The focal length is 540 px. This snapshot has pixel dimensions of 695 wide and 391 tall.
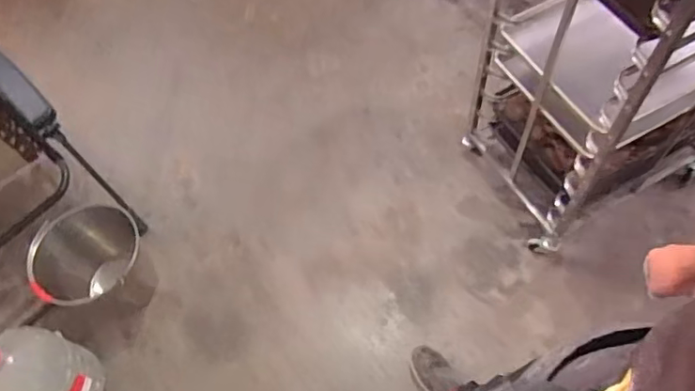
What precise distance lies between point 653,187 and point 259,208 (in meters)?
1.285

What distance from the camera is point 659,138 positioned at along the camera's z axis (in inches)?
61.82

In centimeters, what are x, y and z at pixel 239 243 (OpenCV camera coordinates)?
(-35.7, 15.9, 178.7)

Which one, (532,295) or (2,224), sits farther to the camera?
(2,224)

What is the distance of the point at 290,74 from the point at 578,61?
1023 mm

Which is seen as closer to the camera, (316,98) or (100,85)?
(316,98)

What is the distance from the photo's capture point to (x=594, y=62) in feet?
4.872

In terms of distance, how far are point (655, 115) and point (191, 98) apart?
1491 millimetres

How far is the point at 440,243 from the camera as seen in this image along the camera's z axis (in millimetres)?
1763

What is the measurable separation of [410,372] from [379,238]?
1.410 feet

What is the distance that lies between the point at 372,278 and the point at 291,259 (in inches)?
10.60

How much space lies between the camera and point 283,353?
161.2 centimetres

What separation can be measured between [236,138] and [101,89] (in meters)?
0.816

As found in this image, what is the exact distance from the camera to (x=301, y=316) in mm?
1671

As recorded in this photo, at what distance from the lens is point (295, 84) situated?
2.064 metres

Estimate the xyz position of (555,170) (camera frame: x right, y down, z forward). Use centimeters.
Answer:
(59.4, -7.1, 155.1)

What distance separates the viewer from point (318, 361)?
1613mm

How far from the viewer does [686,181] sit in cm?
178.4

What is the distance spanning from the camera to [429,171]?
184.7 cm

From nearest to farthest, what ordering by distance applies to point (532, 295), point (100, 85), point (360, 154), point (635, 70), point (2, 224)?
point (635, 70), point (532, 295), point (360, 154), point (2, 224), point (100, 85)

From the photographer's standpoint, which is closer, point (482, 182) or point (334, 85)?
point (482, 182)

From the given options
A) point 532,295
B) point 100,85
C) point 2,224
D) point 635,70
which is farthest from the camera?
point 100,85

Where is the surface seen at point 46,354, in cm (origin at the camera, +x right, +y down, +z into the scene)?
(-79.9, 42.3, 144.2)
